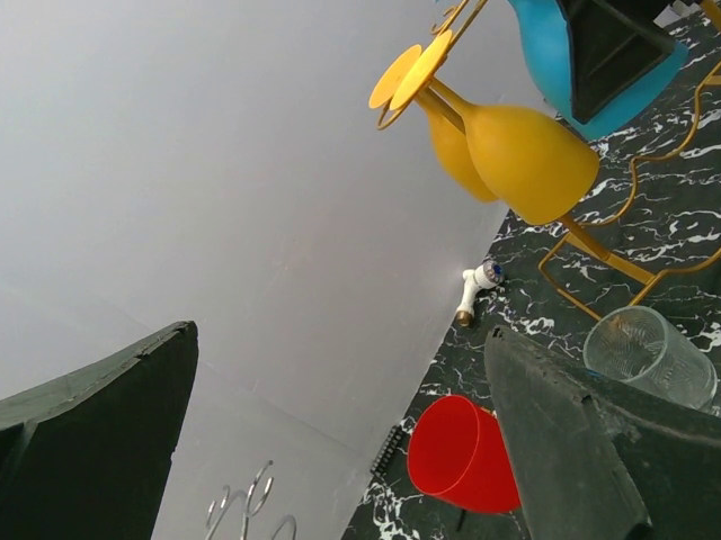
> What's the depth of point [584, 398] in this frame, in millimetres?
90 millimetres.
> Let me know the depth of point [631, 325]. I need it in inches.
15.6 inches.
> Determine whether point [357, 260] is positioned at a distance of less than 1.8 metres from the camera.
Yes.
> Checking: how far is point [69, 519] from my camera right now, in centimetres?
8.0 centimetres.
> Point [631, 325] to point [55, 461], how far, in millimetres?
418 millimetres.
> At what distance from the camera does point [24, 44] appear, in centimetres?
55.6 centimetres.
